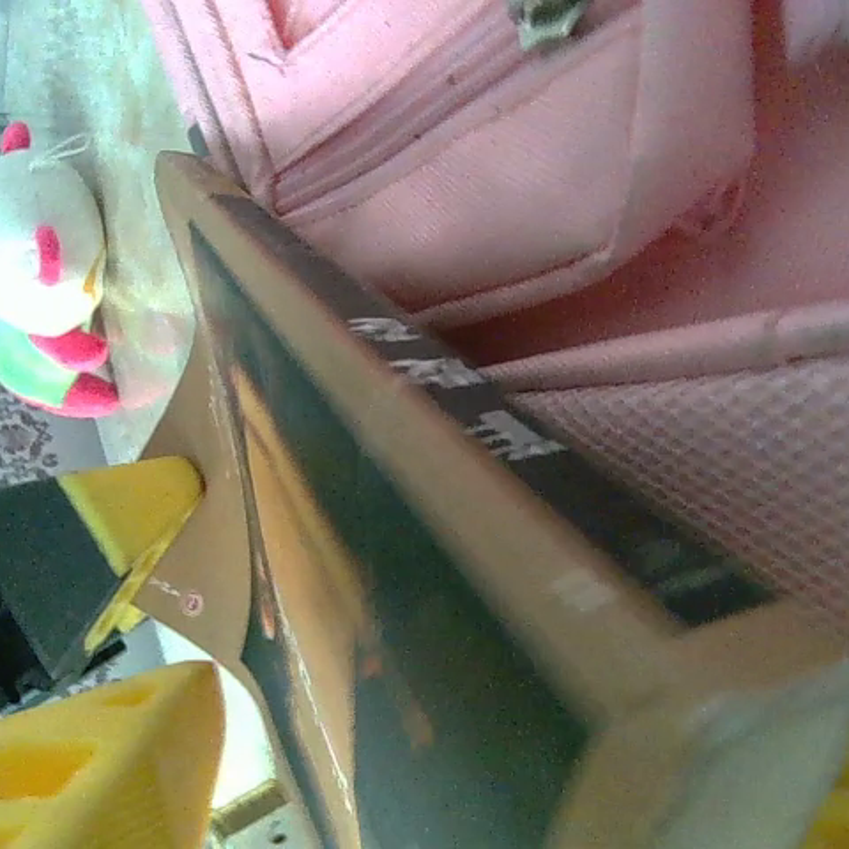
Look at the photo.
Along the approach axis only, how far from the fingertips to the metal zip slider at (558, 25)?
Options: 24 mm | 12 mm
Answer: 24 mm
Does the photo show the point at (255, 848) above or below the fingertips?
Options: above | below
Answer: below
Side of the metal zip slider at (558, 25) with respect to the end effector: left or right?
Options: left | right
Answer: right
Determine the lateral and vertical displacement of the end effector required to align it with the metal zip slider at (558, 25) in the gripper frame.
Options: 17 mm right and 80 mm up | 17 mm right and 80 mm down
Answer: 17 mm right and 80 mm up
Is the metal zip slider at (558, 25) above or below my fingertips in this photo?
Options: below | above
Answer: above
